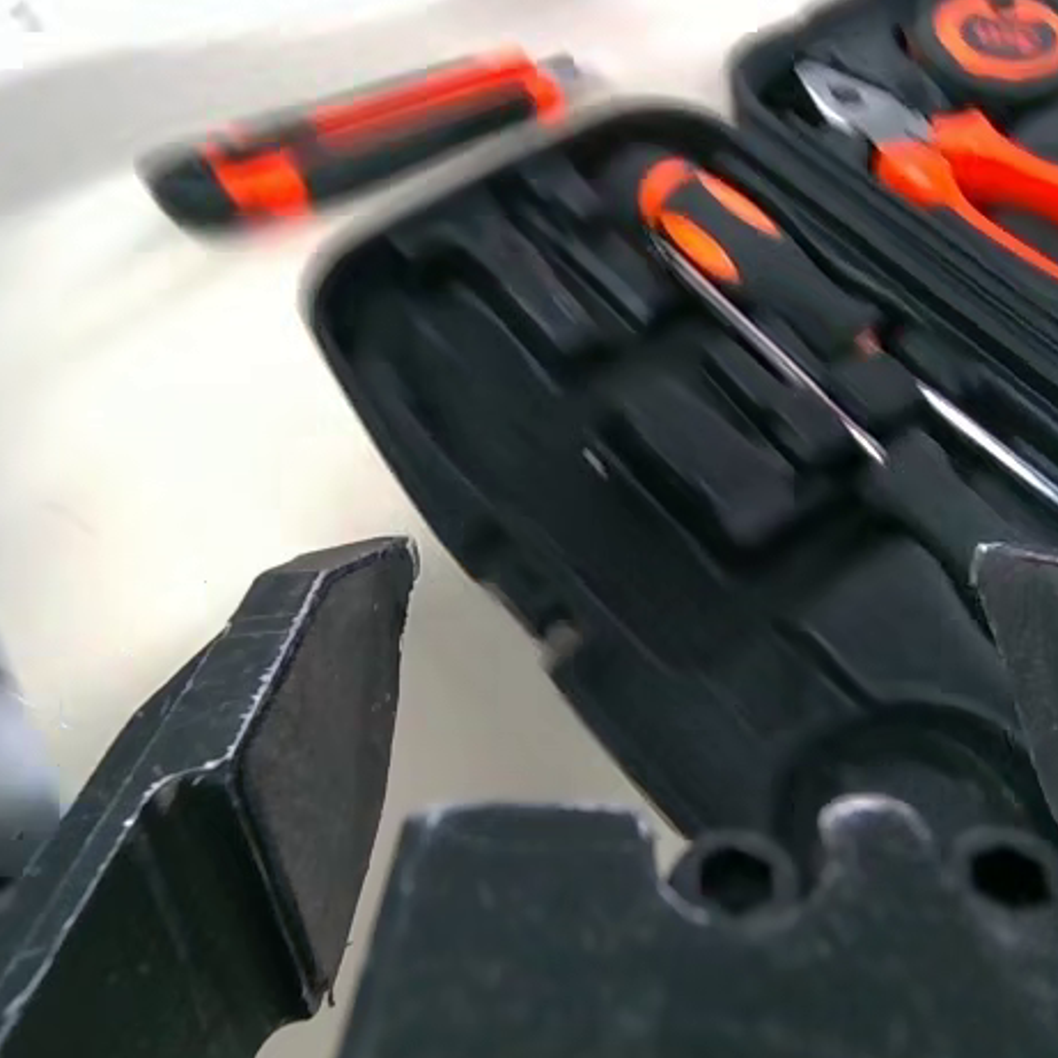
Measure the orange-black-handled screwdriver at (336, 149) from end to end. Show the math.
True size: about 14.4 cm
Edge pixels: (157, 201), (569, 82)
Apparent size = sqrt((569 - 157)^2 + (201 - 82)^2) = 429 px
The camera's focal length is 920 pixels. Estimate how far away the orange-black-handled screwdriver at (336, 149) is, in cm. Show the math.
Distance from the camera = focal length * true size / apparent size = 920 * 14.4 / 429 = 30.9 cm
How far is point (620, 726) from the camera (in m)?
0.181
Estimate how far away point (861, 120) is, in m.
0.276
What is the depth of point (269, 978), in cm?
6.4
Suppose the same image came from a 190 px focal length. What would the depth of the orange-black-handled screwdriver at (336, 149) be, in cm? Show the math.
Distance from the camera = focal length * true size / apparent size = 190 * 14.4 / 429 = 6.4 cm
